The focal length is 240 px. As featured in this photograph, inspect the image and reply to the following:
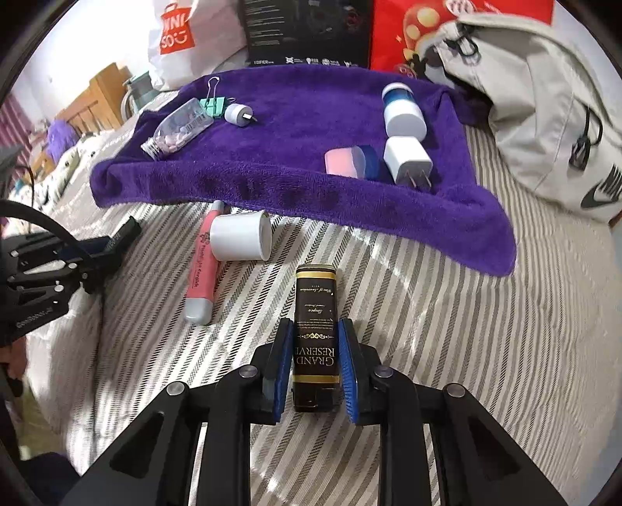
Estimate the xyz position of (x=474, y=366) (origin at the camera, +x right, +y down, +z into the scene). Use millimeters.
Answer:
(93, 60, 109)

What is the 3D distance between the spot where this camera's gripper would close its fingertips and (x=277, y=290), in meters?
0.03

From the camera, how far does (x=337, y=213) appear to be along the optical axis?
0.14m

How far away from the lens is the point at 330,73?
8.53 inches

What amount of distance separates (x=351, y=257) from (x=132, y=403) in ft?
0.58

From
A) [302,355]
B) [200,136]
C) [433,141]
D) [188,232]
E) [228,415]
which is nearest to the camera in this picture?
[228,415]

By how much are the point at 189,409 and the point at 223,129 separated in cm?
24.9

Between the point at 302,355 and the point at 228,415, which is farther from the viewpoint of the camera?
the point at 302,355

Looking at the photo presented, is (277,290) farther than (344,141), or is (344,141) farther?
(344,141)

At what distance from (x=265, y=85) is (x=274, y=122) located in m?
0.10

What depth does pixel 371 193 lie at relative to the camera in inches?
4.74

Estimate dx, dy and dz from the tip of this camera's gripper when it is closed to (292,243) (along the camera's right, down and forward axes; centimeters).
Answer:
(-1.6, -5.0, 2.1)

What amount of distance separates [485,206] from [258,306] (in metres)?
0.14

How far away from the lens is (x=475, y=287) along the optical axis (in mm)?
130

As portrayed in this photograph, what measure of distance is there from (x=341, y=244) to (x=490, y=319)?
0.11 meters

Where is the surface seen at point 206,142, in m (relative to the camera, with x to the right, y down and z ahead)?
(-0.113, -0.125, 0.203)

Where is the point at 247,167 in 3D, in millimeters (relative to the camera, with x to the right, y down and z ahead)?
(-42, -58, 132)

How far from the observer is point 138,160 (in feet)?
0.59

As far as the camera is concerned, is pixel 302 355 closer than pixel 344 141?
Yes

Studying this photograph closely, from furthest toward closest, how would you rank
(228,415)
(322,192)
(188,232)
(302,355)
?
(188,232), (322,192), (302,355), (228,415)

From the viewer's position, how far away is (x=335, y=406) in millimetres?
103

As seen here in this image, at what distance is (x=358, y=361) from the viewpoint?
8.1cm

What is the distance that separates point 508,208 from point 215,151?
275 millimetres

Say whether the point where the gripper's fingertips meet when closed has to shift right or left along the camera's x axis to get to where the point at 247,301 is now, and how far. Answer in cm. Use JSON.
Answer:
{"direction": "left", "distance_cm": 4.1}

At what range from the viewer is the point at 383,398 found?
6.7 cm

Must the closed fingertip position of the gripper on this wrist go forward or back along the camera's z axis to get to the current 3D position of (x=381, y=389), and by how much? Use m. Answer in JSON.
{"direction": "back", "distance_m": 0.060}

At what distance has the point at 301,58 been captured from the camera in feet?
0.89
